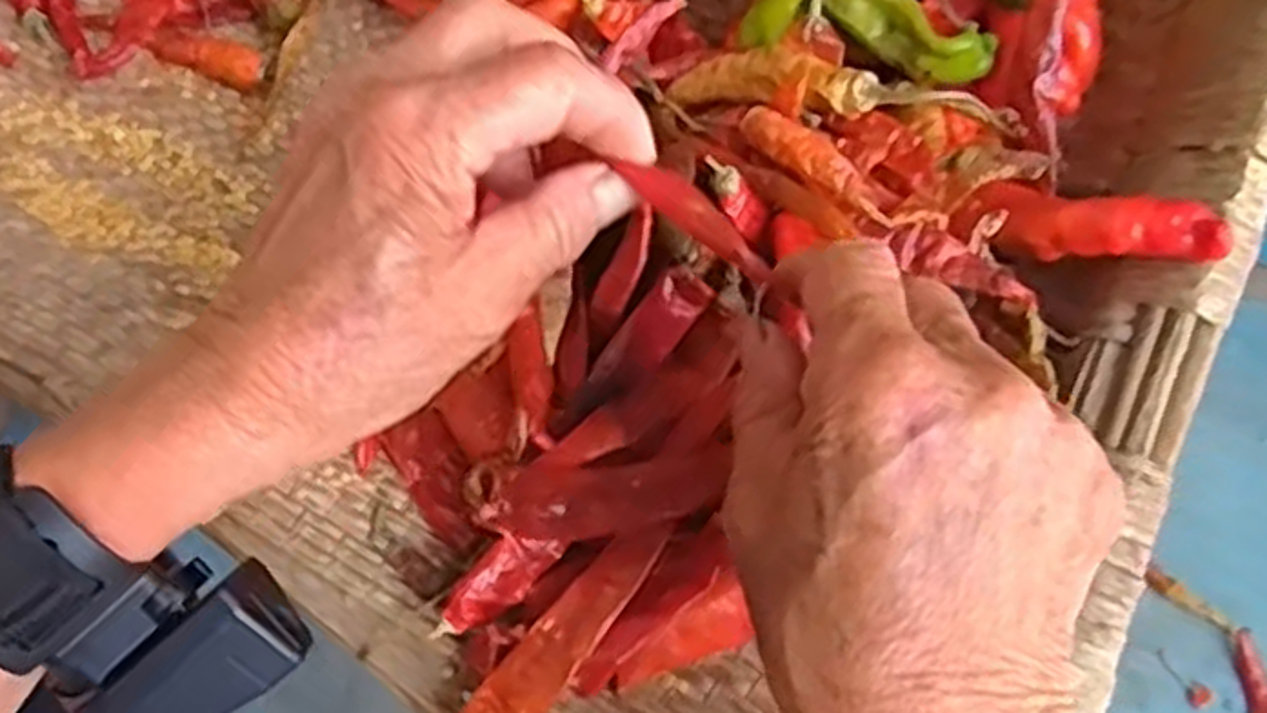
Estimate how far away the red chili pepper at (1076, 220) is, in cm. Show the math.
Edges: (956, 213), (1231, 245)
Actual span ~ 8.2 cm
Span in pixels = sqrt((1231 - 956)**2 + (245 - 213)**2) = 277 px
Focal length ~ 1110 px
Distance = focal length * actual span / span in pixels = 1110 * 8.2 / 277 = 32.9 cm
